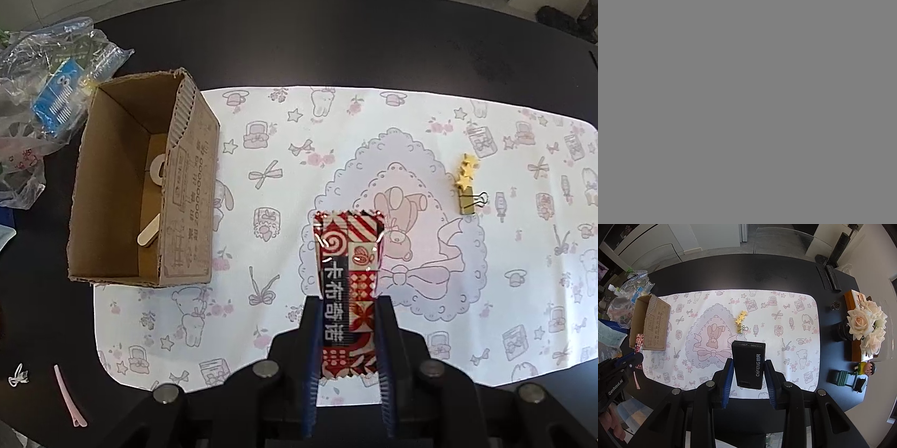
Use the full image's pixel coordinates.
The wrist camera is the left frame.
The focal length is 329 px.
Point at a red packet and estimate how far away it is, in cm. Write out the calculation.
Location: (349, 289)
Endpoints: (348, 210), (352, 377)
Apparent span = √((352 − 348)² + (377 − 210)²) = 167 px
Real span ≈ 6.5 cm
Depth = focal length × real span / apparent span = 329 × 6.5 / 167 = 12.8 cm
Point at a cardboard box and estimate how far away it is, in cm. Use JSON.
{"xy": [190, 209], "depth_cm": 29.4}
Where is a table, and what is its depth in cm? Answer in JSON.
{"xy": [394, 39], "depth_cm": 42.9}
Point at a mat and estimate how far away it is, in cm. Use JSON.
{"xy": [526, 242], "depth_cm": 39.8}
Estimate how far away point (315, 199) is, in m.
0.38
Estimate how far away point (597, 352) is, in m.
0.38
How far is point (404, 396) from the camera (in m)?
0.07
